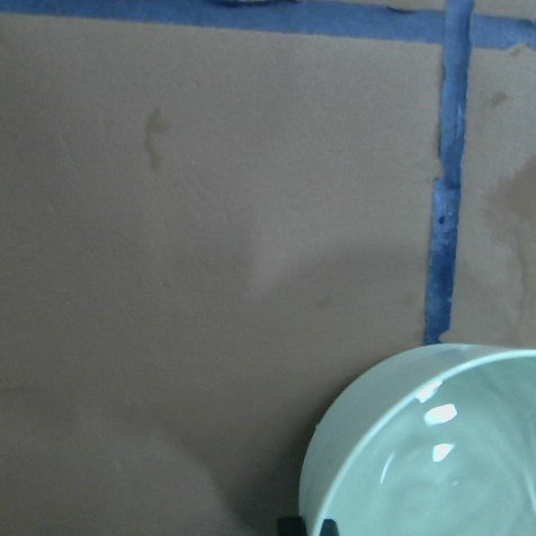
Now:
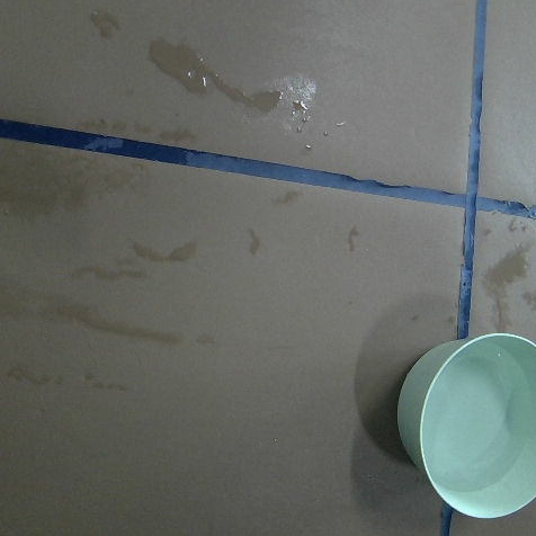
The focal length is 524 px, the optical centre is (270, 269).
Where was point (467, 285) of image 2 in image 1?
[449, 222]
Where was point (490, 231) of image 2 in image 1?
[506, 96]
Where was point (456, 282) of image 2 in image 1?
[422, 217]
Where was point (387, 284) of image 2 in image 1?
[254, 237]
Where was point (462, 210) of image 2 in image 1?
[435, 49]
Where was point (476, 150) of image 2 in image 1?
out of view
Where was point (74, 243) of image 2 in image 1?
out of view
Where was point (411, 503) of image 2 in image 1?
out of view
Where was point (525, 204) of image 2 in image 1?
out of view
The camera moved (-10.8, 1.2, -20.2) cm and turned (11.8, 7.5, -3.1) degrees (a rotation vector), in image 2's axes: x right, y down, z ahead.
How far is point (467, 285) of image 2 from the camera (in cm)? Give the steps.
Match in image 1: (449, 222)
Lens distortion: small
Without the rotation = (449, 222) rotated by (-11.8, -7.5, 3.1) degrees = (375, 338)
Disparity in x = 375 − 467 = -92 px
Pixels from centre = 375 − 270 = 105 px
Depth = (focal length × move right − pixels from centre × move ahead) ÷ disparity = (524 × (-10.8) − 105 × (-20.2)) ÷ (-92) = (-5659.2 − (-2121)) ÷ (-92) = -3538.2 ÷ (-92) = 38.5 cm
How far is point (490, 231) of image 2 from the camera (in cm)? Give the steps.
Match in image 1: (506, 96)
Lens distortion: small
Without the rotation = (506, 96) rotated by (-11.8, -7.5, 3.1) degrees = (425, 225)
Disparity in x = 425 − 490 = -65 px
Pixels from centre = 425 − 270 = 155 px
Depth = (focal length × move right − pixels from centre × move ahead) ÷ disparity = (524 × (-10.8) − 155 × (-20.2)) ÷ (-65) = (-5659.2 − (-3131)) ÷ (-65) = -2528.2 ÷ (-65) = 38.9 cm
